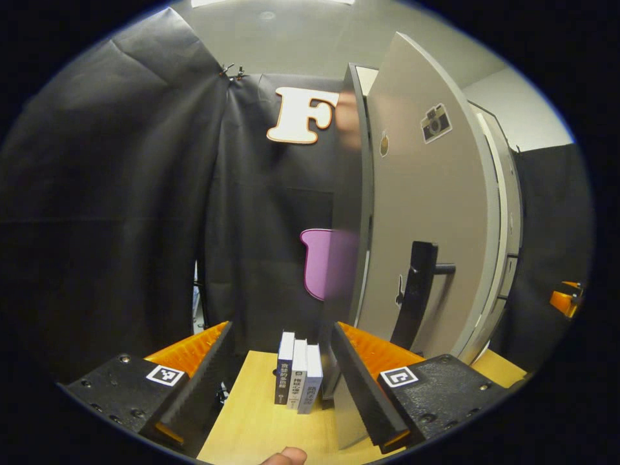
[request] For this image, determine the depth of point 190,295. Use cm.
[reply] approximately 50.3 centimeters
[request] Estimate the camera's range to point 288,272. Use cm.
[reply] approximately 68.8 centimeters
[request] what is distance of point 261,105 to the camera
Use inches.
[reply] approximately 24.7 inches
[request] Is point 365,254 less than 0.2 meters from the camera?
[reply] no
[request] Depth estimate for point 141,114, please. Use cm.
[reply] approximately 23.6 centimeters
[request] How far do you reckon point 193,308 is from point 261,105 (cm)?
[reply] approximately 86.3 centimeters
